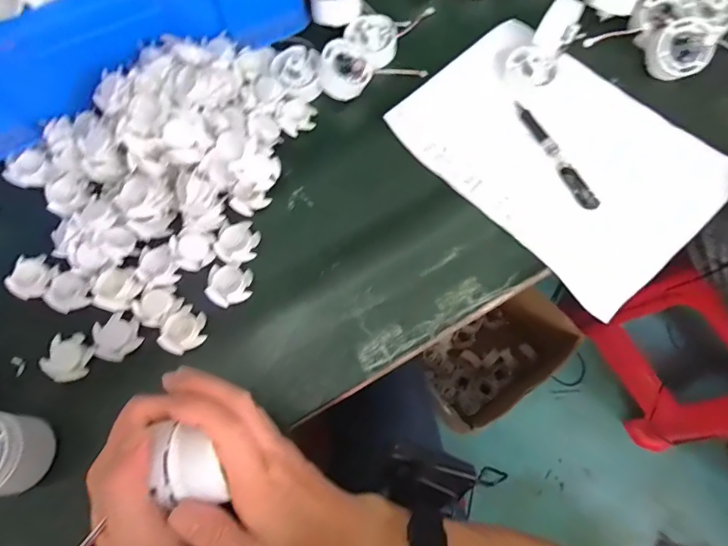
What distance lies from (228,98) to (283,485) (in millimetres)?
359

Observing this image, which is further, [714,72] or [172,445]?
[714,72]

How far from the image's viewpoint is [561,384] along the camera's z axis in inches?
42.08

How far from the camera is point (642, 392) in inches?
36.69

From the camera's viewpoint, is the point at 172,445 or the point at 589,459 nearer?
the point at 172,445

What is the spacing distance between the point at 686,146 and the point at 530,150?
152 millimetres

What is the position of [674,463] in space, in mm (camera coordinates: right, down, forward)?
(690, 423, 1011)

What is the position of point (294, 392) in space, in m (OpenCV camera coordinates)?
(-0.061, 0.104, 0.397)

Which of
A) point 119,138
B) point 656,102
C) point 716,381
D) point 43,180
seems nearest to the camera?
point 119,138

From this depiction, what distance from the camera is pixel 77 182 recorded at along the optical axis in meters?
0.441

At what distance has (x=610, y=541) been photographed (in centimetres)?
99.6

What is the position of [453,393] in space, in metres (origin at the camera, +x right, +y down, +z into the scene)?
(0.206, 0.277, 1.047)

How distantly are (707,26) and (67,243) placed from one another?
66.0 cm

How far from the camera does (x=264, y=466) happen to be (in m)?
0.264

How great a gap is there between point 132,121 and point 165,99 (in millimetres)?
35

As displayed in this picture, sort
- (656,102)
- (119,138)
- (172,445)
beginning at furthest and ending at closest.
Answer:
(656,102) → (119,138) → (172,445)

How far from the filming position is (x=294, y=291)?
425 mm

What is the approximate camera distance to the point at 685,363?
108.3 centimetres

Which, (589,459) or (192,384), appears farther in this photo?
(589,459)

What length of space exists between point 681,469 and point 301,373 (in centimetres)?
102.4

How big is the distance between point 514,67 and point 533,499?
934 millimetres

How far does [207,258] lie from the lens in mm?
432

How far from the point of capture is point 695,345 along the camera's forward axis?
106.9cm
